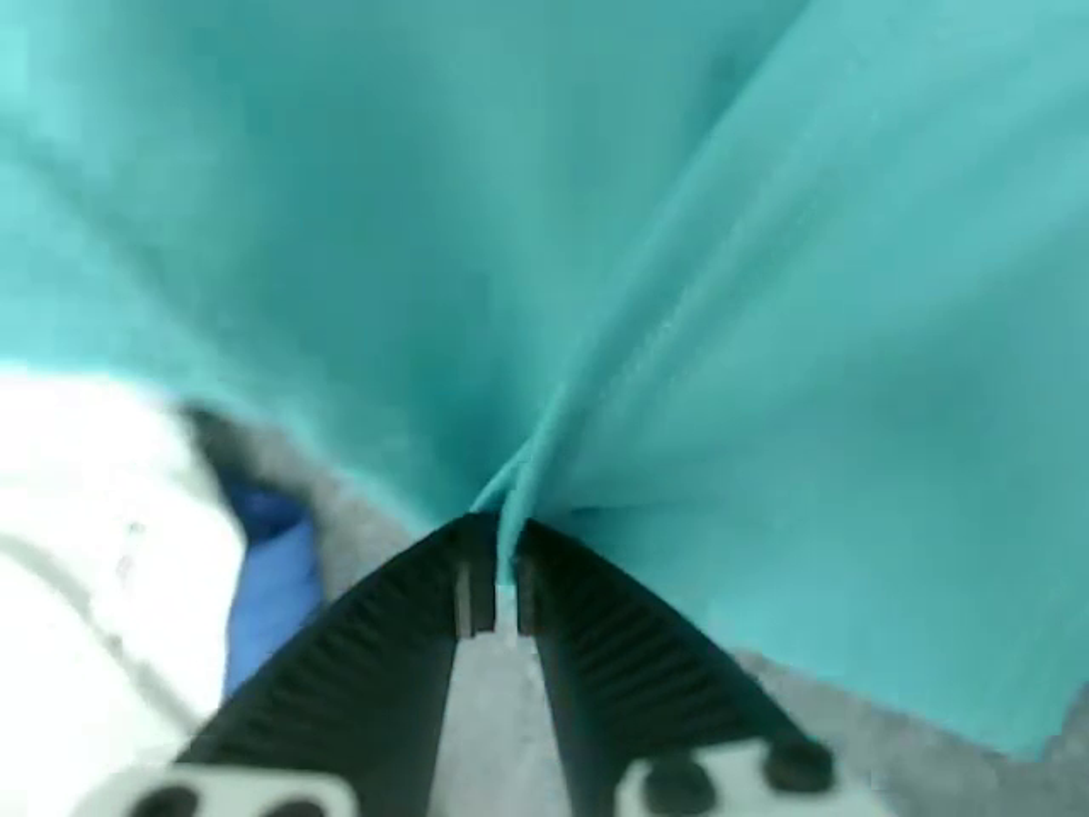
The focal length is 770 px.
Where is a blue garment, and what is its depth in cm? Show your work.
Position in the image: (278, 596)
Edges: (239, 587), (321, 586)
Size in pixels = sqrt((321 - 239)**2 + (587 - 586)**2) = 82 px
True size ~ 1.4 cm
Depth = focal length * true size / size in pixels = 770 * 1.4 / 82 = 13.1 cm
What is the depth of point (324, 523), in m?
0.146
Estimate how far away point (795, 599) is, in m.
0.139
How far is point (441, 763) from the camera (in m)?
0.168
